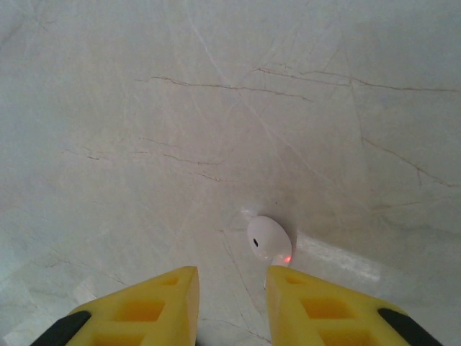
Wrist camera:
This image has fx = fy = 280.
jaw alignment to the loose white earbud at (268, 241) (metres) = 0.014 to the right, then 0.001 up
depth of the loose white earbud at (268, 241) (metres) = 0.109
